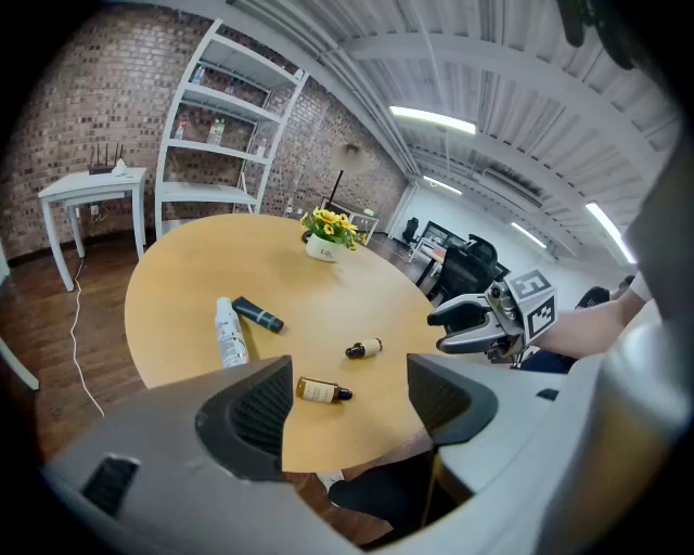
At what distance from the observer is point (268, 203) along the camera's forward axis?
2210 mm

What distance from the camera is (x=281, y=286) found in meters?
0.390

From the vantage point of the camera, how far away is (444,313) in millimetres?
257

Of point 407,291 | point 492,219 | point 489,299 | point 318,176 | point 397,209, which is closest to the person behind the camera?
point 489,299

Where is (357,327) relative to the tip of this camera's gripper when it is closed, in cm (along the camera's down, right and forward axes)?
(7.9, 0.9, 26.9)

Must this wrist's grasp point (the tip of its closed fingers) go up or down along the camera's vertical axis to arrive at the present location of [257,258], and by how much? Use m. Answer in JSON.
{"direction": "up", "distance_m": 0.095}

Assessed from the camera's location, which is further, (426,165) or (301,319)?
(426,165)

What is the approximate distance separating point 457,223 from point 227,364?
6245mm

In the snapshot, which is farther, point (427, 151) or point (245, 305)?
point (427, 151)

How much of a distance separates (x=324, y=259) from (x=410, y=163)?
16.642 feet

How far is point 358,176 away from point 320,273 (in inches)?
144.14

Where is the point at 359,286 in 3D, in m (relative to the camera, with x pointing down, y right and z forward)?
(0.048, 0.031, 0.553)

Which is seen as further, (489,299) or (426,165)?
(426,165)

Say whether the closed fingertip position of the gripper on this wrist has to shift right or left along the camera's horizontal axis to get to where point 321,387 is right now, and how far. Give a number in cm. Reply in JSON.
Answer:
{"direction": "left", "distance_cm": 4.8}

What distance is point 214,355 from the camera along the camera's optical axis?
19.0 centimetres

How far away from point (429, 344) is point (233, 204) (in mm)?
2476

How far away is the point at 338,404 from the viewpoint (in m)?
0.210

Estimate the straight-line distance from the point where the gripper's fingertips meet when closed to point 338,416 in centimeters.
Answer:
18.1

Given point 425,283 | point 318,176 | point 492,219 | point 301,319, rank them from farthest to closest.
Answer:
point 492,219, point 425,283, point 318,176, point 301,319

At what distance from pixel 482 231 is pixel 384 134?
4.182 m

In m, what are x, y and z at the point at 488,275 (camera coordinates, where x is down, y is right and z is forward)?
(0.019, 0.831, 0.817)

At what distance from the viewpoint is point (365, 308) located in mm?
460

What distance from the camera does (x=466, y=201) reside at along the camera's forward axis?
4.413 m

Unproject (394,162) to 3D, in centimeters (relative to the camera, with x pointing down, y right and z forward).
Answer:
(-322.3, 127.0, 415.5)

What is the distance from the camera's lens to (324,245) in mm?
570

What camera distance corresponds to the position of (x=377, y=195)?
4.558 m

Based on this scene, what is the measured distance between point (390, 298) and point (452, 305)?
0.317 m
